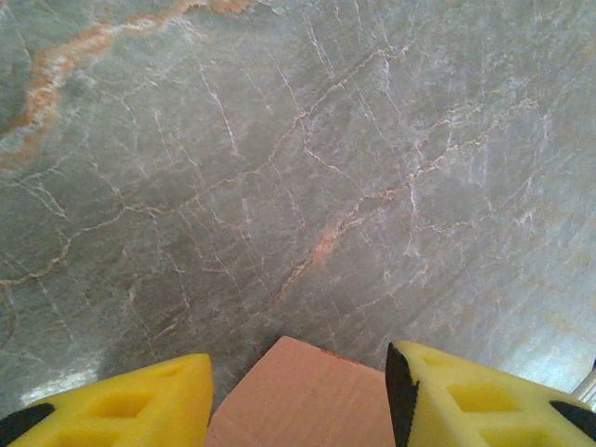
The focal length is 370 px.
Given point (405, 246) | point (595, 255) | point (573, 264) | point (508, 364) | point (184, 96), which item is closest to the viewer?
point (184, 96)

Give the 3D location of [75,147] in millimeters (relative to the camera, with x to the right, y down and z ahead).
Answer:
(-60, -21, 100)

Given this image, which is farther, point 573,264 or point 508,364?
point 573,264

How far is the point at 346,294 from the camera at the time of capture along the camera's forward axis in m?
0.182

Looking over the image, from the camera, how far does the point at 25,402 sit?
110 millimetres

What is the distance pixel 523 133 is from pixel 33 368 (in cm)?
28.9

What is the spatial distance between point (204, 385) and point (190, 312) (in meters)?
0.053

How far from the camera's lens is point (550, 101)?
10.07 inches

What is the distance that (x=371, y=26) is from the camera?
0.483 feet

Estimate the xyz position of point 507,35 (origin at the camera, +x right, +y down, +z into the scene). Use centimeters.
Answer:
(12.1, -10.6, 20.4)

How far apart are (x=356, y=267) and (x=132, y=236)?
10.6cm

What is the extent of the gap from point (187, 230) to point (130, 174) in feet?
0.086

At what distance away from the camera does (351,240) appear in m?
0.174

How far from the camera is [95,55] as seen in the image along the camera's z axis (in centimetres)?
9.7

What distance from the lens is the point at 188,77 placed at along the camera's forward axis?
112mm

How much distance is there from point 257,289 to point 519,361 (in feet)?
1.120

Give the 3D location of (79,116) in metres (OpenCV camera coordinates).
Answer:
(-0.058, -0.029, 0.098)

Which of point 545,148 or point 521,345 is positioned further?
point 521,345

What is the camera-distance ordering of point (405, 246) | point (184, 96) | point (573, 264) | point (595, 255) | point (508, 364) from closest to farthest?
point (184, 96) → point (405, 246) → point (508, 364) → point (573, 264) → point (595, 255)

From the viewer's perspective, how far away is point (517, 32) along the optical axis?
20.9cm

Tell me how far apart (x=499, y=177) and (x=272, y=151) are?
17.9cm

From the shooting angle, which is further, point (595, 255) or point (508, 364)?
point (595, 255)

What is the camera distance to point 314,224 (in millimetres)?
158
